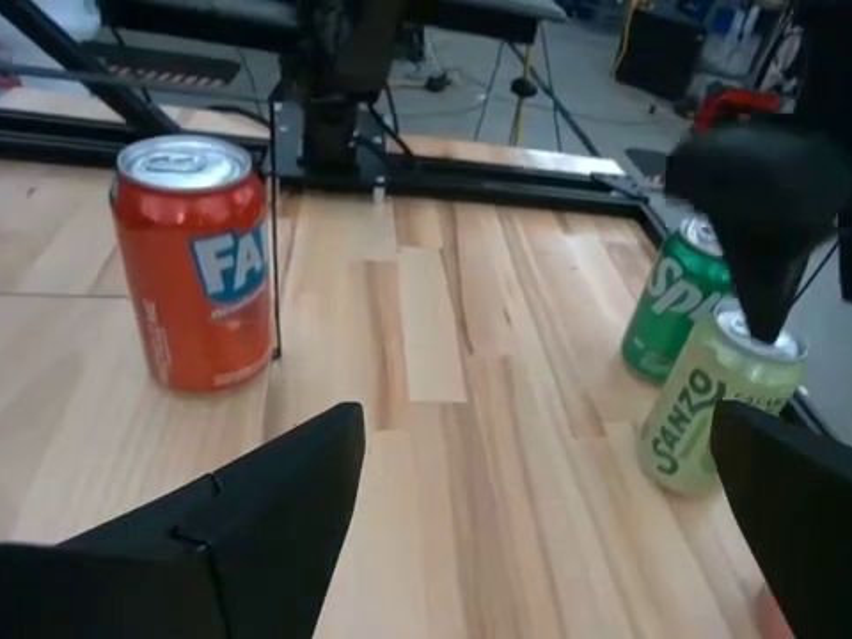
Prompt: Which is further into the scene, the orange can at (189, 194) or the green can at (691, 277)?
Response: green can

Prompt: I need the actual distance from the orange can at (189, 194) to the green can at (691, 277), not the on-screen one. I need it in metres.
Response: 0.311

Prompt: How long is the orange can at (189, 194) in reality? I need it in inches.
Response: 5.0

